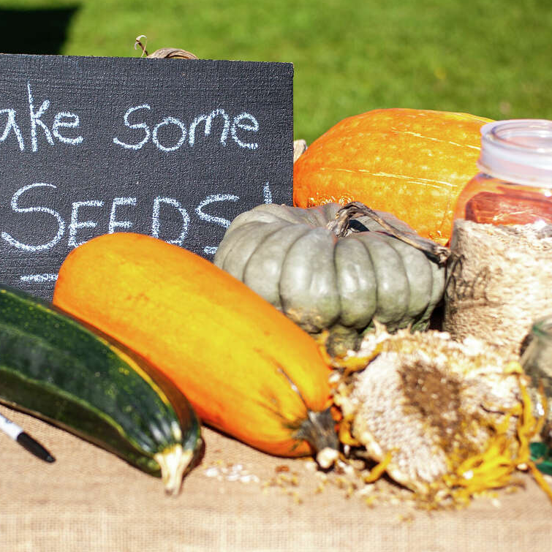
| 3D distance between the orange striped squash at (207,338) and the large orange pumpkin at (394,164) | 0.6 metres. |
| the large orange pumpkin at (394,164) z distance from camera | 1.8 metres. |
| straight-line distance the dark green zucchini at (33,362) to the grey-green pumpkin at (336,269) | 0.4 metres. |
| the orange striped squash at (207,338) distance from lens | 1.4 metres. |
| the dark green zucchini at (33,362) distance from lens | 1.4 metres. |
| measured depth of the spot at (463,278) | 1.5 metres. |
